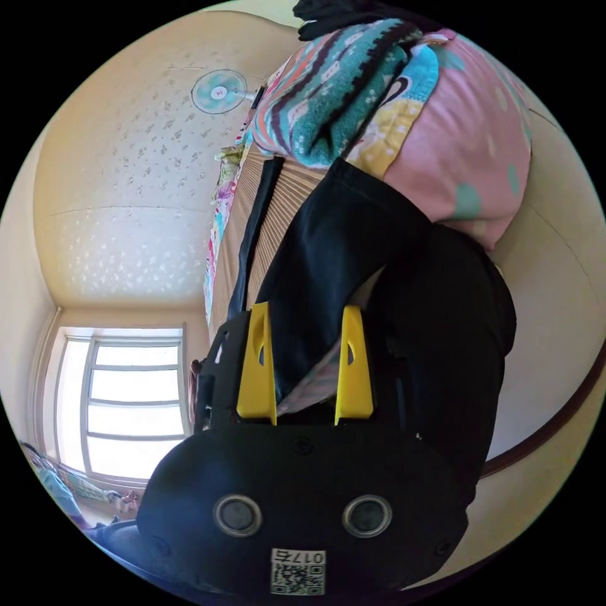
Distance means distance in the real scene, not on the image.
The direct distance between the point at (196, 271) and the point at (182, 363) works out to 1.05 metres.
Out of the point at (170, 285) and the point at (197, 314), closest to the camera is the point at (170, 285).
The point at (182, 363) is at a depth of 1.64 metres.
